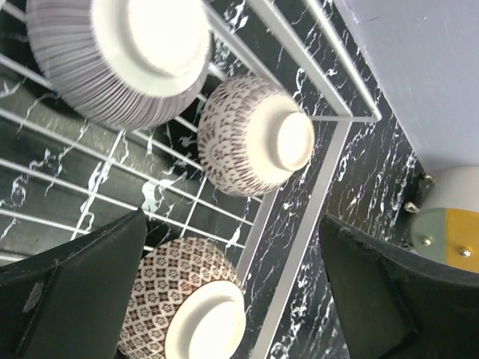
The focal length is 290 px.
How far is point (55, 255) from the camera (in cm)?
8.8
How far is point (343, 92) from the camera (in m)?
0.47
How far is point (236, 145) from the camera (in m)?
0.23
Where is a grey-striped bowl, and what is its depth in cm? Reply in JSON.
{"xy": [112, 60], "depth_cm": 15.1}
